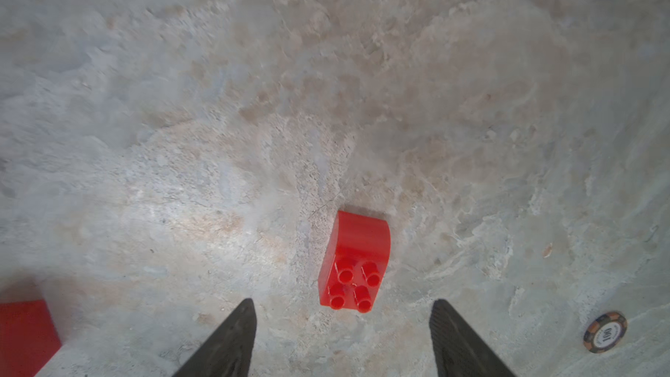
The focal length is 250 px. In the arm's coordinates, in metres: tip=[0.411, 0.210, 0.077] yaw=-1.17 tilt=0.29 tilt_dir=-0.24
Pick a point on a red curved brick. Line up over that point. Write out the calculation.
Red curved brick: pixel (354, 260)
Spot straight below the gripper: (331, 244)
Error right in the picture: about 0.012 m
Error up in the picture: about -0.007 m
Picture right, in the arm's axes = (cos(yaw), sin(yaw)) = (cos(-1.17), sin(-1.17)) = (0.390, -0.921)
Picture up, in the arm's axes = (-sin(yaw), cos(yaw)) = (0.921, 0.390)
Move = error right * picture right + error up * picture up = 0.012 * (0.390, -0.921) + (-0.007) * (0.921, 0.390) = (-0.002, -0.014) m
New position = tip + move = (0.411, 0.210) + (-0.002, -0.014) = (0.409, 0.196) m
Length of the move = sqrt((-0.002)^2 + (-0.014)^2) = 0.014 m
Lined up before moving (within 0.02 m)? 0.014 < 0.02, so yes
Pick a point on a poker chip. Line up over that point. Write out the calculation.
Poker chip: pixel (605, 332)
Spot straight below the gripper: (331, 244)
Error right in the picture: about 0.249 m
Error up in the picture: about -0.113 m
Picture right, in the arm's axes = (cos(yaw), sin(yaw)) = (cos(-1.17), sin(-1.17)) = (0.390, -0.921)
Picture up, in the arm's axes = (-sin(yaw), cos(yaw)) = (0.921, 0.390)
Move = error right * picture right + error up * picture up = 0.249 * (0.390, -0.921) + (-0.113) * (0.921, 0.390) = (-0.007, -0.273) m
New position = tip + move = (0.411, 0.210) + (-0.007, -0.273) = (0.404, -0.063) m
Length of the move = sqrt((-0.007)^2 + (-0.273)^2) = 0.273 m
Lined up before moving (within 0.02 m)? 0.273 >= 0.02, so no
